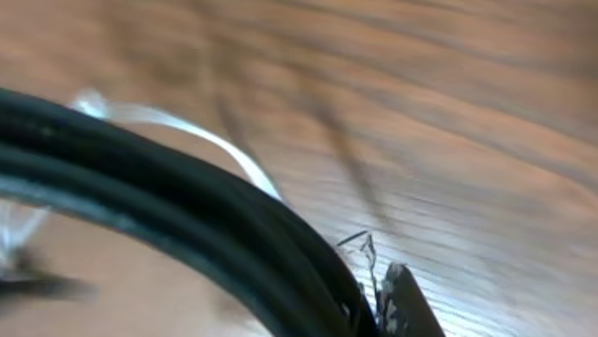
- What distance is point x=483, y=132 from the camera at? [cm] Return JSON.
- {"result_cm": 20.5}
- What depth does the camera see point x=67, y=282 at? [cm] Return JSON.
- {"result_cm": 30.5}
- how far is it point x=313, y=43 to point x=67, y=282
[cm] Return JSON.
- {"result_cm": 18.9}
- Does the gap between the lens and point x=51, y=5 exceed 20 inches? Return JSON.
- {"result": false}
